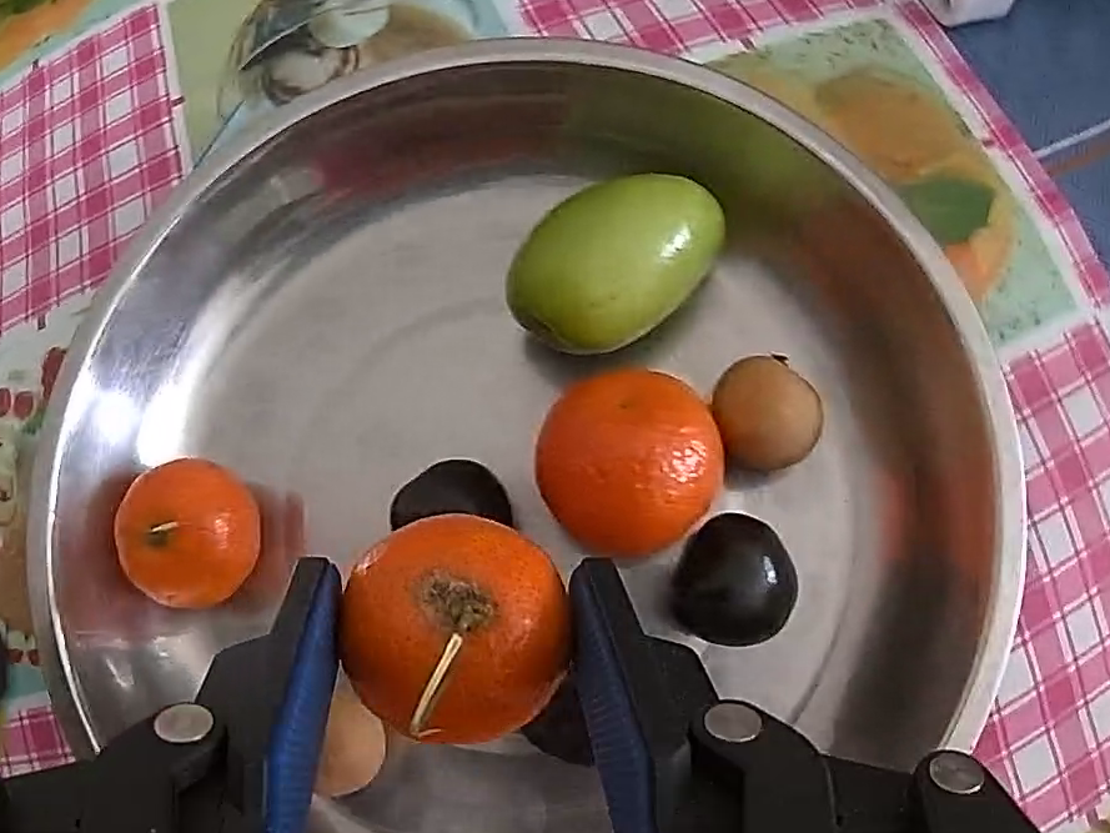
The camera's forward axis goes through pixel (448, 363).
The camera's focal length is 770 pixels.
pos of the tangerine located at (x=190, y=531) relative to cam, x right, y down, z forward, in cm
(-6.0, 3.4, 16.9)
